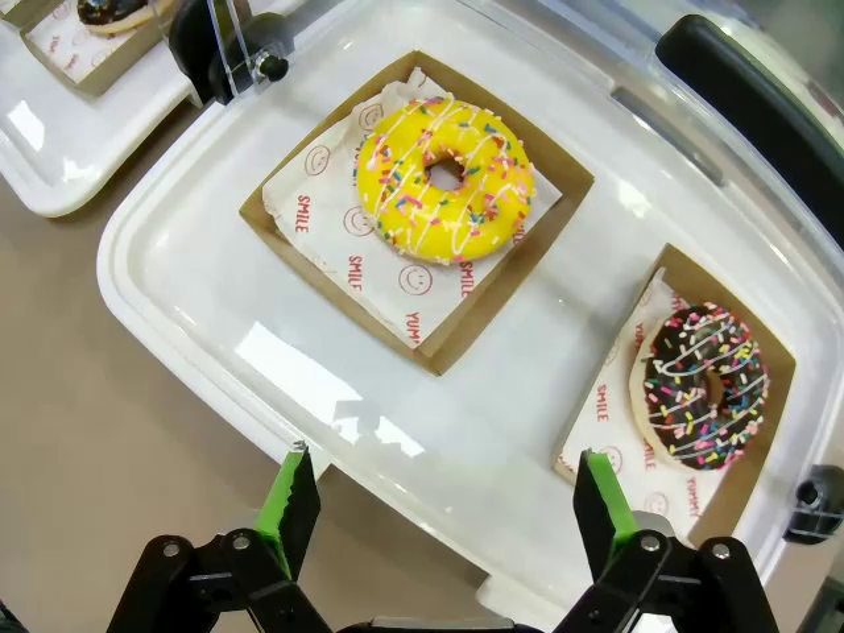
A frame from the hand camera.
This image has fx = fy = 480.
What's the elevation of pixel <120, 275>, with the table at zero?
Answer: It's 1.0 inches up.
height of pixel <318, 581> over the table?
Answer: It's 0.0 inches up.
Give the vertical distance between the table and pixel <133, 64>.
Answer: It's 0.6 inches up.
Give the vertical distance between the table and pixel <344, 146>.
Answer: It's 0.6 inches up.
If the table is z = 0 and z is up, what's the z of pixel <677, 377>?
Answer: Its height is 1.9 inches.
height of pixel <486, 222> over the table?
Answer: Its height is 1.6 inches.
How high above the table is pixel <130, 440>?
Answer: Its height is 0.0 inches.
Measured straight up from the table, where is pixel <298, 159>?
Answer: It's 1.2 inches up.
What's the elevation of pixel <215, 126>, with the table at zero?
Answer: It's 1.0 inches up.
